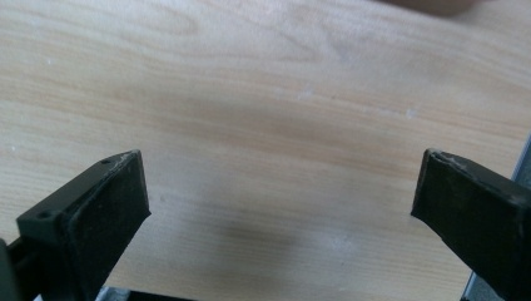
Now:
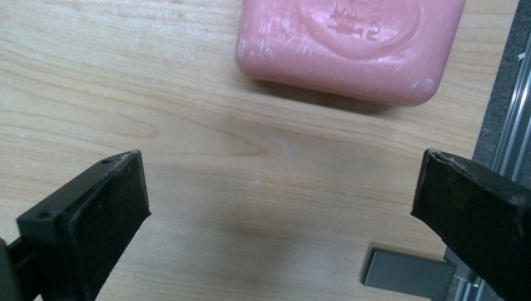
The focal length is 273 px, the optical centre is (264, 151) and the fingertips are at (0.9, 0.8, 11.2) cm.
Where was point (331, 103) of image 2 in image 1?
[398, 2]
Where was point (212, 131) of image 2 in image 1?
[259, 28]
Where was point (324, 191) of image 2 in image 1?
[383, 108]
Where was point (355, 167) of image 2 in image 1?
[419, 81]
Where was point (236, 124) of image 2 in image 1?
[288, 22]
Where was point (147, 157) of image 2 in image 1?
[182, 60]
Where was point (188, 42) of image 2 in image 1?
out of view
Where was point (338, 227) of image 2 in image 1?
[394, 152]
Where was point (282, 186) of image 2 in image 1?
[335, 100]
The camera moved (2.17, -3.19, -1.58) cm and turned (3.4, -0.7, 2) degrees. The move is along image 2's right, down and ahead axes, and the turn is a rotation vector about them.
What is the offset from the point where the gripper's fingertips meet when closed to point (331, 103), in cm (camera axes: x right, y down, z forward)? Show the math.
In image 1: (398, 2)
Lens distortion: small
With the camera's turn undone = (398, 2) rotated by (-3.4, 0.7, -2) degrees = (393, 17)
Parallax in y = 17 − 103 = -86 px
Pixels from centre = 17 − 151 = -134 px
Depth = (focal length × move down − pixels from centre × move ahead) ÷ parallax = (273 × (-3.19) − (-134) × (-1.58)) ÷ (-86) = (-870.87 − 211.72) ÷ (-86) = -1082.59 ÷ (-86) = 12.6 cm
Right of the camera = (x − centre x) × depth ÷ focal length = (331 − 264) × 12.6 ÷ 273 = 3.1 cm
Down from the camera = (y − centre y) × depth ÷ focal length = (103 − 151) × 12.6 ÷ 273 = -2.2 cm
Offset = (right, down, depth) − fingertips = (3.1, -2.2, 12.6) − (0.9, 0.8, 11.2) = (2.2, -3.0, 1.4) cm
Is that point where the fingertips would close? no
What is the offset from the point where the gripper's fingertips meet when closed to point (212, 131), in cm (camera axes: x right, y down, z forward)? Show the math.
In image 1: (259, 28)
Lens distortion: small
With the camera's turn undone = (259, 28) rotated by (-3.4, 0.7, -2) degrees = (259, 47)
Parallax in y = 47 − 131 = -84 px
Pixels from centre = 47 − 151 = -104 px
Depth = (focal length × move down − pixels from centre × move ahead) ÷ parallax = (273 × (-3.19) − (-104) × (-1.58)) ÷ (-84) = (-870.87 − 164.32) ÷ (-84) = -1035.19 ÷ (-84) = 12.3 cm
Right of the camera = (x − centre x) × depth ÷ focal length = (212 − 264) × 12.3 ÷ 273 = -2.3 cm
Down from the camera = (y − centre y) × depth ÷ focal length = (131 − 151) × 12.3 ÷ 273 = -0.9 cm
Offset = (right, down, depth) − fingertips = (-2.3, -0.9, 12.3) − (0.9, 0.8, 11.2) = (-3.2, -1.7, 1.1) cm
Is that point where the fingertips would close? no
